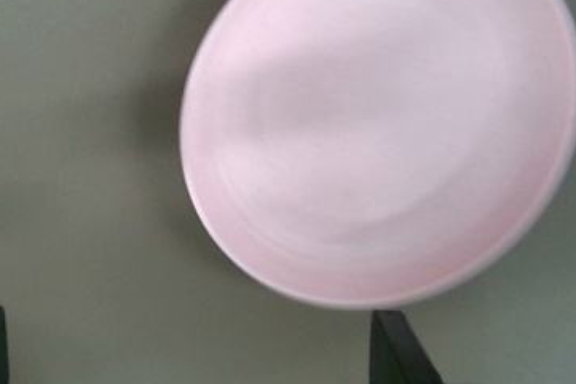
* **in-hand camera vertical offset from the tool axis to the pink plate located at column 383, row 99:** 0.056 m up
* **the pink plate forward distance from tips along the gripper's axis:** 0.157 m
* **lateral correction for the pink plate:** right
